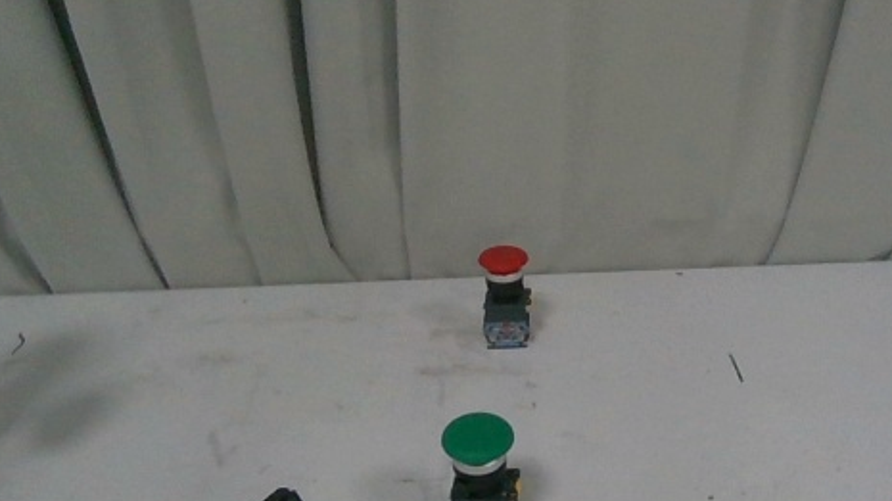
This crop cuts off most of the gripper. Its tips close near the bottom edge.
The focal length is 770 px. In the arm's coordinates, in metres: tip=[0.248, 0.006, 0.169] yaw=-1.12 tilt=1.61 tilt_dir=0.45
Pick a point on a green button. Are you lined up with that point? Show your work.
Green button: at (480, 475)
Spot straight below the gripper: below the picture
Error right in the picture ≈ -0.036 m
Error up in the picture ≈ 0.235 m
Picture right, in the arm's axes = (cos(yaw), sin(yaw)) = (cos(-1.12), sin(-1.12)) = (0.436, -0.900)
Picture up, in the arm's axes = (-sin(yaw), cos(yaw)) = (0.900, 0.436)
Move = error right × picture right + error up × picture up = -0.036 × (0.436, -0.900) + 0.235 × (0.900, 0.436) = (0.196, 0.135) m
New position = tip + move = (0.248, 0.006) + (0.196, 0.135) = (0.444, 0.141) m
Length of the move = √(0.196² + 0.135²) = 0.238 m
Lined up (within 0.02 m)? 0.238 ≥ 0.02, so no
